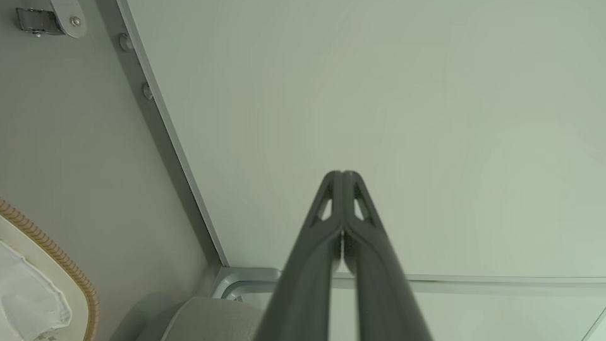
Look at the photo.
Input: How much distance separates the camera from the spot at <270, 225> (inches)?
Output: around 32.4 in
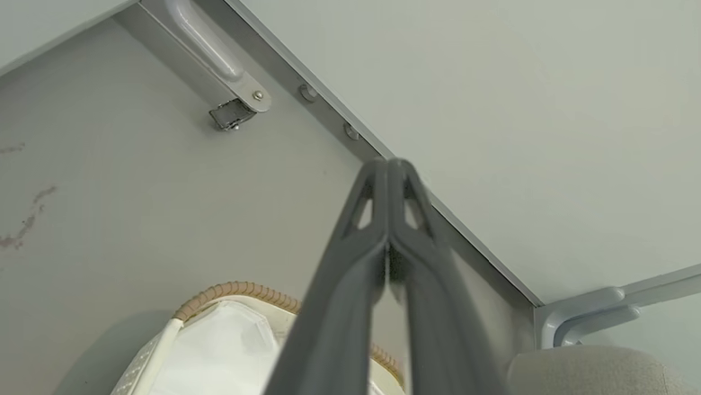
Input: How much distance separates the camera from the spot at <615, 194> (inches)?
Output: around 27.1 in
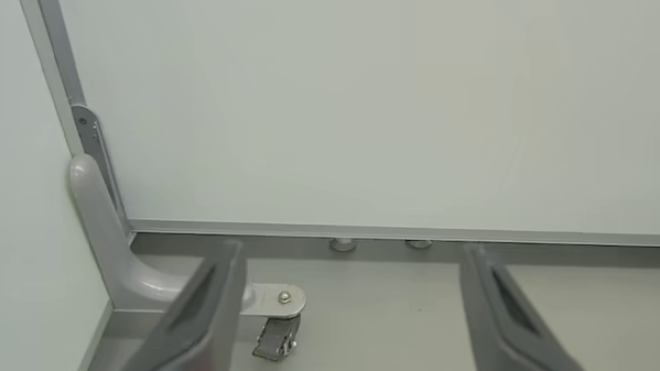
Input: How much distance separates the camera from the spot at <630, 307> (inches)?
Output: around 27.1 in
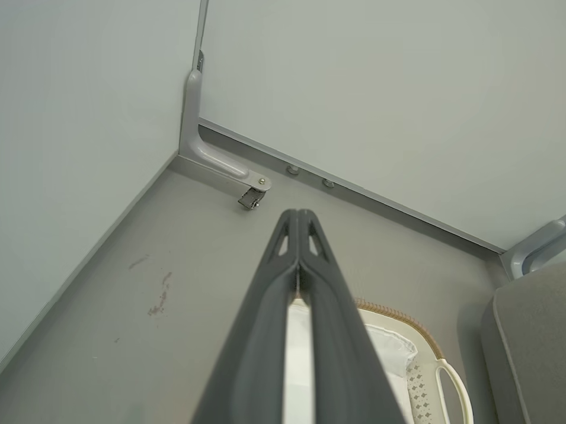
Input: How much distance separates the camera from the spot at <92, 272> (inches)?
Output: around 18.8 in
